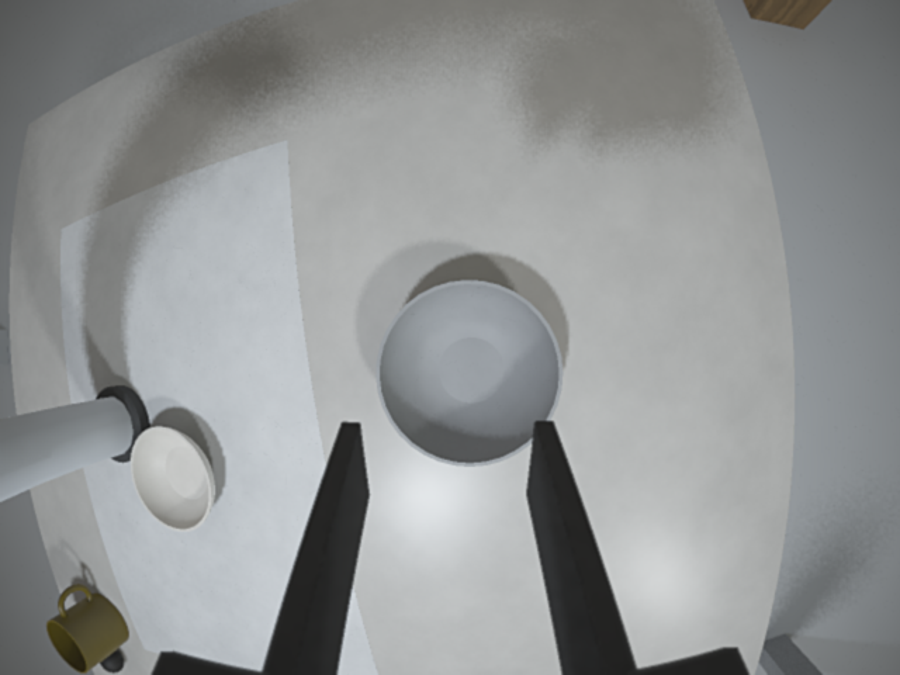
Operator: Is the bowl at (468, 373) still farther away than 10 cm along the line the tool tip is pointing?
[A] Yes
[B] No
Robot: A
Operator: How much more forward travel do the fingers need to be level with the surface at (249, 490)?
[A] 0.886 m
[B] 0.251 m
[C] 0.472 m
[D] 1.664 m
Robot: B
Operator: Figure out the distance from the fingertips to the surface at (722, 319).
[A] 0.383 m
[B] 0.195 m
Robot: A
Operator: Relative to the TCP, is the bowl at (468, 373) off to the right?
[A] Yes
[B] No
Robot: A
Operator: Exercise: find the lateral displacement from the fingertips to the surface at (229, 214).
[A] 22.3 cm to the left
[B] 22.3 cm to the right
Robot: A
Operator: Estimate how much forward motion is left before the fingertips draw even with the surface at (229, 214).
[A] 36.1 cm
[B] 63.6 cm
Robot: A
